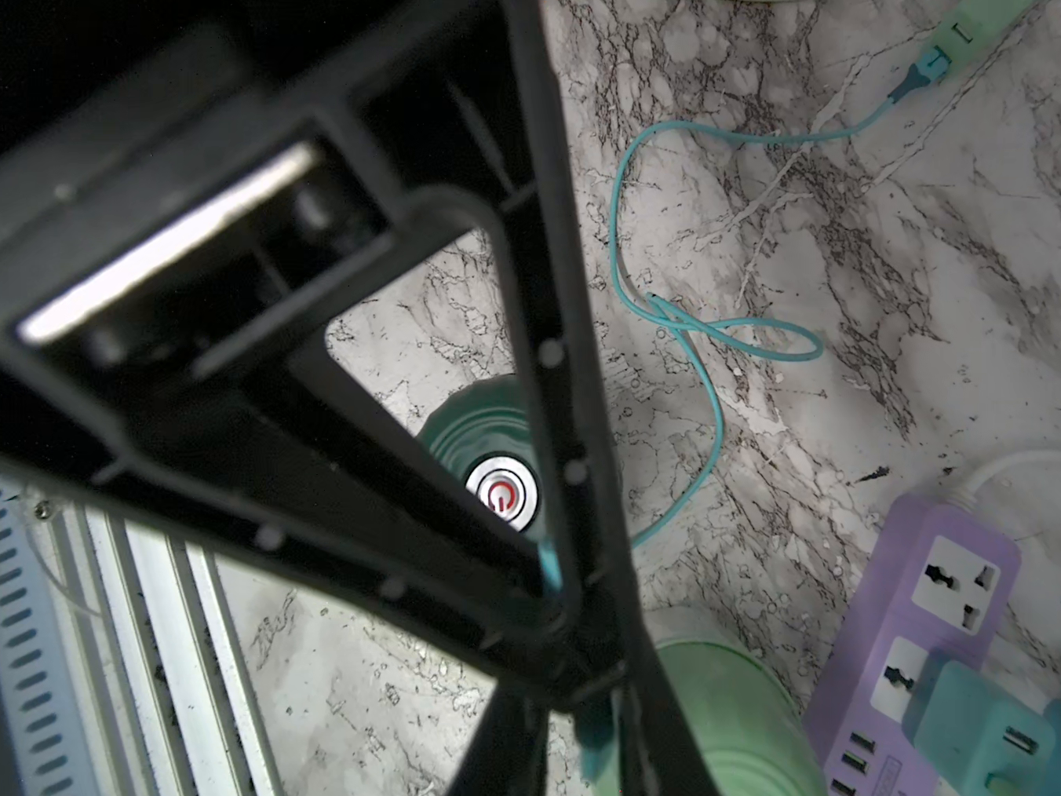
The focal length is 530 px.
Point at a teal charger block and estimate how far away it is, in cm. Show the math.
Location: (968, 724)
Endpoints: (948, 781), (1007, 692)
Size in pixels = sqrt((1007 - 948)^2 + (781 - 692)^2) = 107 px
Actual size ≈ 4.1 cm
Distance from the camera = focal length * actual size / size in pixels = 530 * 4.1 / 107 = 20.3 cm
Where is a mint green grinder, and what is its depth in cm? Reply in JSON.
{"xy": [738, 708], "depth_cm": 18.5}
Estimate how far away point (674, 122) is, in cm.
31.8
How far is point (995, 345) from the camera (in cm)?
30.1
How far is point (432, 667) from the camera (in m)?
0.288
